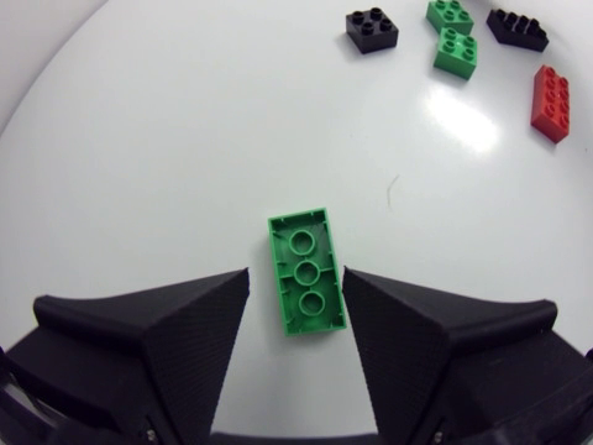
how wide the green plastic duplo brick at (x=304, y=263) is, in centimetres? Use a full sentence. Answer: The real width of the green plastic duplo brick at (x=304, y=263) is roughly 3.1 centimetres.
